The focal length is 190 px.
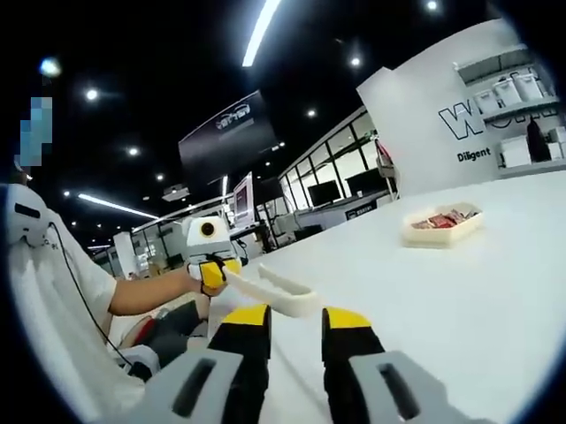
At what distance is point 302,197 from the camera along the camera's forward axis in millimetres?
5180

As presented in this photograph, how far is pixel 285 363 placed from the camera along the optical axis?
0.154 meters

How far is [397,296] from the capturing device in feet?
0.662

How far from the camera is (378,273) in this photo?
0.282m

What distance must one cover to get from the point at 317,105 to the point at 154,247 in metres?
5.525

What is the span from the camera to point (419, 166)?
211.1cm

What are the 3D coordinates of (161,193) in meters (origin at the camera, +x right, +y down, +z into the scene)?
(-3.648, -0.791, 4.143)

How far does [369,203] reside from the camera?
7.680 feet

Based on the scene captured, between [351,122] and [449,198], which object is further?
[351,122]

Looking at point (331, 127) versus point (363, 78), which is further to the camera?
point (331, 127)

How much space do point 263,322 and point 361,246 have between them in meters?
0.409

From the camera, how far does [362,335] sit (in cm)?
7.3

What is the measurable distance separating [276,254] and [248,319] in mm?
578

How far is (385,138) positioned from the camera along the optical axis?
7.815ft

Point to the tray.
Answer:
(440, 226)

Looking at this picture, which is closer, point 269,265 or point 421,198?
point 269,265

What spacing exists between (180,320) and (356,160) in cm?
404.1

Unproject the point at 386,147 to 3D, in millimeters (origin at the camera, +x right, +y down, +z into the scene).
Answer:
(1410, -1157, 2433)
